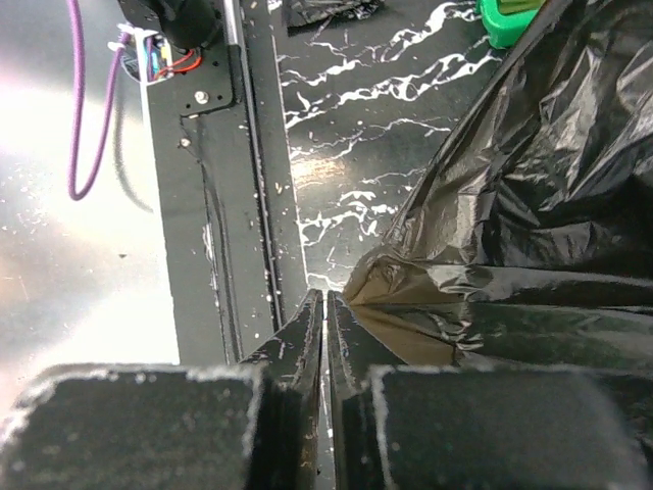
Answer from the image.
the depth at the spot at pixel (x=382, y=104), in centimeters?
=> 41.6
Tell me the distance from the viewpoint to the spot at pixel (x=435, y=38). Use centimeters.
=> 40.6
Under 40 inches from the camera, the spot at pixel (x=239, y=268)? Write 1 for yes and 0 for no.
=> 1
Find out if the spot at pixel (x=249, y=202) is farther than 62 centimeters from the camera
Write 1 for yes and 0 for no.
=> 0
